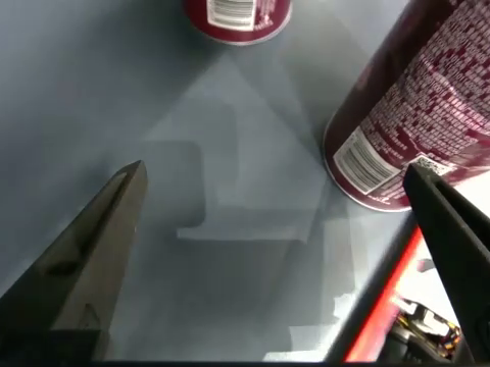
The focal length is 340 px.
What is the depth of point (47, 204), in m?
0.17
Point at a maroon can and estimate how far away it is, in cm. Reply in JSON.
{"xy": [240, 21], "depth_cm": 18.3}
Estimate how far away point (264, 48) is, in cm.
20.1
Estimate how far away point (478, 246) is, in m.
0.09
